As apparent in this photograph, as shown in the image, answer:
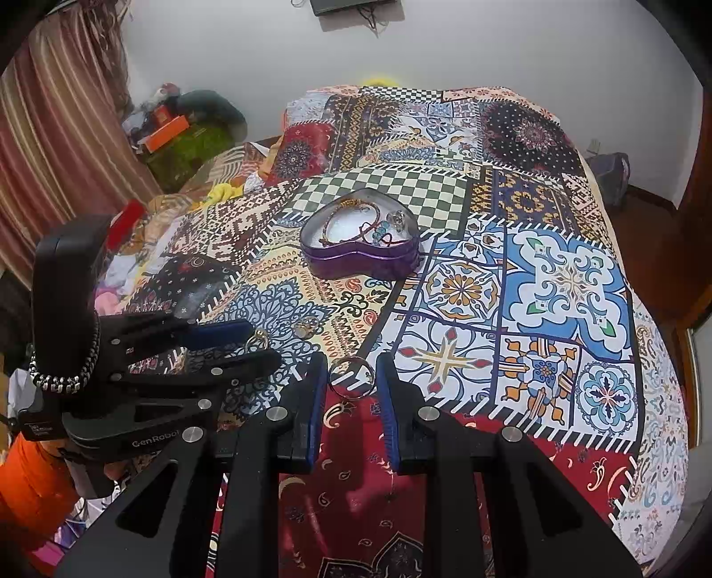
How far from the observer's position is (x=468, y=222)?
0.25 m

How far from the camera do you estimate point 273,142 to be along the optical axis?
0.91 m

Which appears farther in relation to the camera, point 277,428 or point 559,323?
point 559,323

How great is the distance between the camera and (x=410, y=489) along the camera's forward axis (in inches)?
3.77

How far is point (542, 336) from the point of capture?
0.15 metres

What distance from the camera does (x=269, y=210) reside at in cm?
34.2

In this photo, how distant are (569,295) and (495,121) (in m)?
0.55

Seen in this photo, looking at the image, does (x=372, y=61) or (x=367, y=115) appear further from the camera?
(x=372, y=61)

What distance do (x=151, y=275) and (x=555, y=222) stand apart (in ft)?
1.67

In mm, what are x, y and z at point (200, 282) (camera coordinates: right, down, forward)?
(-162, -13, 273)

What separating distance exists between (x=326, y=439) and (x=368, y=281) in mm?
136

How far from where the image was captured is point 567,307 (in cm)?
16.6

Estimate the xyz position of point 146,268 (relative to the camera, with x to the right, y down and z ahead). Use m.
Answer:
(-0.329, -0.042, 0.362)

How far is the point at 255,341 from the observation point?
19.8 centimetres

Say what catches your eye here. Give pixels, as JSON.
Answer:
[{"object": "white wall", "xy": [490, 45]}, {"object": "thin silver ring", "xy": [349, 376]}]

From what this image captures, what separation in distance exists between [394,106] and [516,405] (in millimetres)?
721

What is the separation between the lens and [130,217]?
93.7 centimetres

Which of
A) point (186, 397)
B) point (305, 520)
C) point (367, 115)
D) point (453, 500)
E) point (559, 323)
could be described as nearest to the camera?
point (453, 500)
